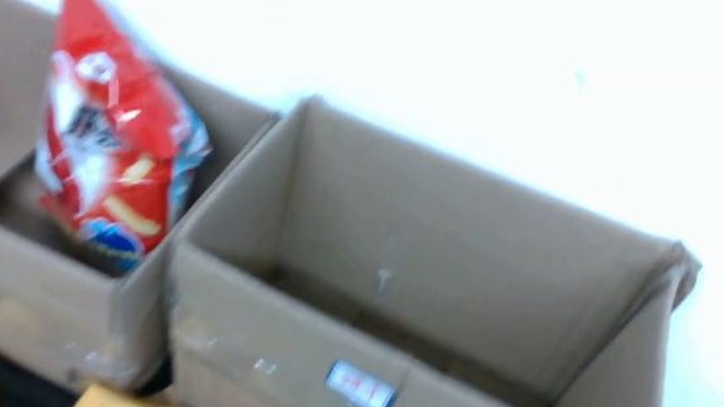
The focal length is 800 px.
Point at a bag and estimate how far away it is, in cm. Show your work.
Pixel: (112, 142)
Endpoints: (39, 177), (158, 73)
Span in pixels = sqrt((158 - 39)^2 + (177 - 73)^2) = 158 px
Real span ≈ 12.0 cm
Distance = focal length * real span / span in pixels = 800 * 12.0 / 158 = 60.8 cm
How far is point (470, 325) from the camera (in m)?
0.65
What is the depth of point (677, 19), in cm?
45.1
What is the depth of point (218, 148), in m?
0.65
